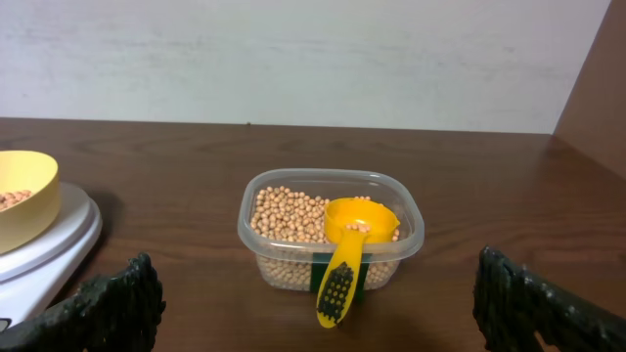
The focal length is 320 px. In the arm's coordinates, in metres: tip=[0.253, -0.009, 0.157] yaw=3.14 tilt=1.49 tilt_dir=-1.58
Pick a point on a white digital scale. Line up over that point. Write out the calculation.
White digital scale: pixel (37, 265)
Going straight down, the gripper lands: below the image
Offset right in the image ≈ -0.225 m
Offset up in the image ≈ 0.127 m
Image right, in the arm's axes = (cos(yaw), sin(yaw)) = (cos(3.14), sin(3.14)) = (-1.000, 0.002)
Image up, in the arm's axes = (-sin(yaw), cos(yaw)) = (-0.002, -1.000)
Move = offset right × image right + offset up × image up = -0.225 × (-1.000, 0.002) + 0.127 × (-0.002, -1.000) = (0.225, -0.127) m
New position = tip + move = (0.253, -0.009) + (0.225, -0.127) = (0.478, -0.136) m
Distance to move = √(0.225² + (-0.127)²) = 0.258 m
Lined up before moving (within 0.02 m)? 0.258 ≥ 0.02, so no
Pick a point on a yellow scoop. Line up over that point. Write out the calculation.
Yellow scoop: pixel (348, 211)
Going straight down, the gripper lands: below the image
Offset right in the image ≈ 0.041 m
Offset up in the image ≈ 0.185 m
Image right, in the arm's axes = (cos(yaw), sin(yaw)) = (cos(3.14), sin(3.14)) = (-1.000, 0.002)
Image up, in the arm's axes = (-sin(yaw), cos(yaw)) = (-0.002, -1.000)
Move = offset right × image right + offset up × image up = 0.041 × (-1.000, 0.002) + 0.185 × (-0.002, -1.000) = (-0.041, -0.185) m
New position = tip + move = (0.253, -0.009) + (-0.041, -0.185) = (0.212, -0.194) m
Distance to move = √((-0.041)² + (-0.185)²) = 0.189 m
Lined up before moving (within 0.02 m)? 0.189 ≥ 0.02, so no
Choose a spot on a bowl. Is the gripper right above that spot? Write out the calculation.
Bowl: pixel (29, 167)
Going straight down, the gripper lands: below the image
Offset right in the image ≈ -0.272 m
Offset up in the image ≈ 0.205 m
Image right, in the arm's axes = (cos(yaw), sin(yaw)) = (cos(3.14), sin(3.14)) = (-1.000, 0.002)
Image up, in the arm's axes = (-sin(yaw), cos(yaw)) = (-0.002, -1.000)
Move = offset right × image right + offset up × image up = -0.272 × (-1.000, 0.002) + 0.205 × (-0.002, -1.000) = (0.272, -0.206) m
New position = tip + move = (0.253, -0.009) + (0.272, -0.206) = (0.525, -0.215) m
Distance to move = √(0.272² + (-0.206)²) = 0.341 m
Lined up (within 0.02 m)? 0.341 ≥ 0.02, so no
